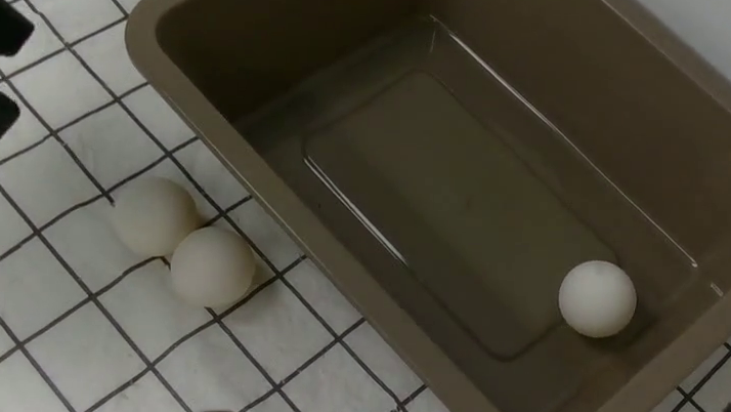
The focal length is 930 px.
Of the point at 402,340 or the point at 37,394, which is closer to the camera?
the point at 402,340

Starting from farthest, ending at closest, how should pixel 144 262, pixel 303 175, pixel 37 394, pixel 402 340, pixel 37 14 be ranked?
pixel 37 14 → pixel 303 175 → pixel 144 262 → pixel 37 394 → pixel 402 340

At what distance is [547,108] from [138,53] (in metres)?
0.240

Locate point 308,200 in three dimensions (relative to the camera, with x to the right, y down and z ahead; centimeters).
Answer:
(-3.1, -0.3, 52.2)

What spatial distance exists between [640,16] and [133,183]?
285 millimetres

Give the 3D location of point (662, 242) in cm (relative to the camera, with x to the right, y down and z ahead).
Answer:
(17.1, 2.1, 52.1)

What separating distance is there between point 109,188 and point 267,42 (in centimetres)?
11.7

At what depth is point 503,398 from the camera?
46.8cm

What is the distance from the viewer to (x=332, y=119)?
21.74 inches

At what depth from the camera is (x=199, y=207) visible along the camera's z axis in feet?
1.686

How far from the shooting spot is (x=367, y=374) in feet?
1.538

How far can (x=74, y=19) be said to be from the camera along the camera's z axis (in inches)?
22.61

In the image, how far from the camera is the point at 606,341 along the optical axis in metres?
0.485

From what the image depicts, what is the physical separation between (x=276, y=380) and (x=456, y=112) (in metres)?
0.199

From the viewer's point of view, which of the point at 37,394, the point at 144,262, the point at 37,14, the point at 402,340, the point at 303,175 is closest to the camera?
the point at 402,340

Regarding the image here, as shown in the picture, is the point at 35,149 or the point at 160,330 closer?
the point at 160,330

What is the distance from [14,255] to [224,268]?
0.112 meters

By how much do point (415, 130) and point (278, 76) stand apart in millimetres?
85

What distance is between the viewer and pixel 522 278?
504 mm

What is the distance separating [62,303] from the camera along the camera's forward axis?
0.480 metres

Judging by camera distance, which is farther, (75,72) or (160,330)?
(75,72)

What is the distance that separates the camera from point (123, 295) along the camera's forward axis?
0.483 metres

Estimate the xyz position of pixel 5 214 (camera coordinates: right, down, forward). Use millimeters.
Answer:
(-185, 5, 503)
